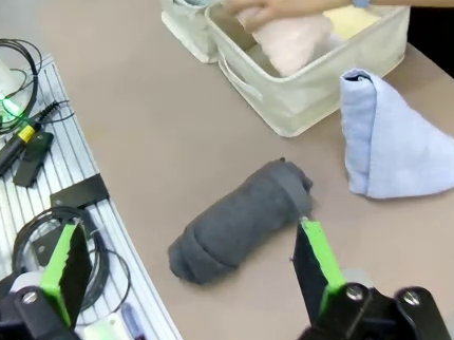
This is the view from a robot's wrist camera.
In this image, which is closer: the dark grey roll or the metal rack?
The dark grey roll.

What's the biggest dimension of the dark grey roll?
21.5 centimeters.

